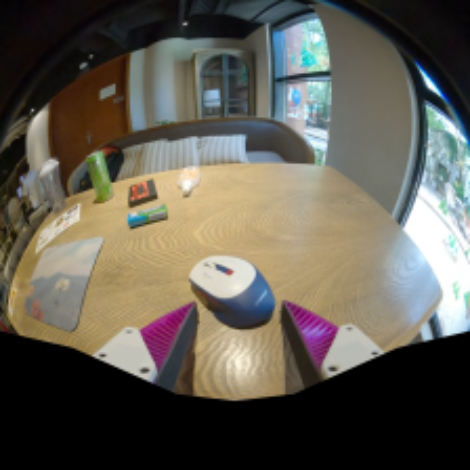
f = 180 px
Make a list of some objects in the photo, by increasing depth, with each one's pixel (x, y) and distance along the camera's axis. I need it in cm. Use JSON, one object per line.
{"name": "white computer mouse", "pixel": [231, 288], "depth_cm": 18.1}
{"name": "blue green small box", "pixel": [135, 219], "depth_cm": 32.0}
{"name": "green can", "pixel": [95, 162], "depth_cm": 35.8}
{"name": "black red box", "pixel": [139, 194], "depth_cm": 41.1}
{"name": "striped cushion", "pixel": [162, 156], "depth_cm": 112.1}
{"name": "striped cushion", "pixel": [225, 150], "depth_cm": 113.8}
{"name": "black bag", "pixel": [114, 158], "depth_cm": 118.2}
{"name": "striped cushion", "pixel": [133, 156], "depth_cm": 121.3}
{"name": "brown sofa", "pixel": [267, 139], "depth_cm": 132.0}

